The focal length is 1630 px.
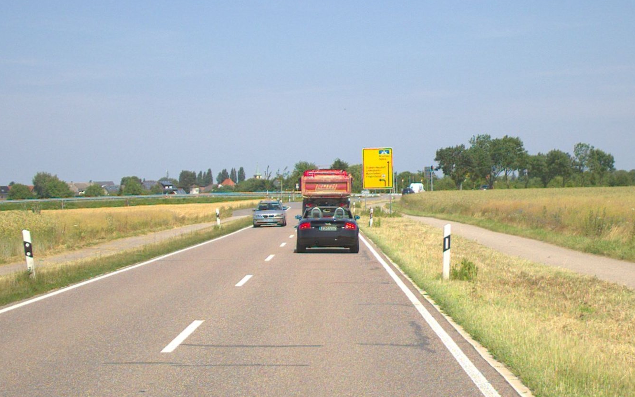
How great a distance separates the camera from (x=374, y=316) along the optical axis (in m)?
20.9

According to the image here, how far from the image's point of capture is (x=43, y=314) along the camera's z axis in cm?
2116

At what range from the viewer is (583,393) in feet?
40.4

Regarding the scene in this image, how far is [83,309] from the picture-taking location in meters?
22.0

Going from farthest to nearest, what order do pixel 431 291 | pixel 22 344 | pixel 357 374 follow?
pixel 431 291, pixel 22 344, pixel 357 374

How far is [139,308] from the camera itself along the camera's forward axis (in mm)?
22049

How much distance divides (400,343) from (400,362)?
1.78 m

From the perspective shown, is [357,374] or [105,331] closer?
[357,374]

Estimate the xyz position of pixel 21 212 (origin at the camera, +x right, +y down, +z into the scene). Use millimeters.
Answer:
(-11070, 506, 61340)

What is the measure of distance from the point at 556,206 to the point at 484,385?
66867 mm

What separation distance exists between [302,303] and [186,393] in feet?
35.4

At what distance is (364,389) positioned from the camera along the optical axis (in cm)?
1302

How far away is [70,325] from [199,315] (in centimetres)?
229

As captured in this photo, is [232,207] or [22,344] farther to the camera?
[232,207]

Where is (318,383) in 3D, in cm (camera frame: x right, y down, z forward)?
(1, 151, 1340)

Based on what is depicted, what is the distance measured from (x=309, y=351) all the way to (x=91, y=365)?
93.5 inches

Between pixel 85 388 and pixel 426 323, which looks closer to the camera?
pixel 85 388

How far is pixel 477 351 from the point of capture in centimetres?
1632

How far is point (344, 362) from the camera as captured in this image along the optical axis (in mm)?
15044

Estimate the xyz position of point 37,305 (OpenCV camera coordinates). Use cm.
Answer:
(-396, 150, 2319)

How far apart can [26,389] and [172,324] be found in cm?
642

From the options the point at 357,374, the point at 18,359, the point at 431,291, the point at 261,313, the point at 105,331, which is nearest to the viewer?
the point at 357,374

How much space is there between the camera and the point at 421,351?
53.3 ft
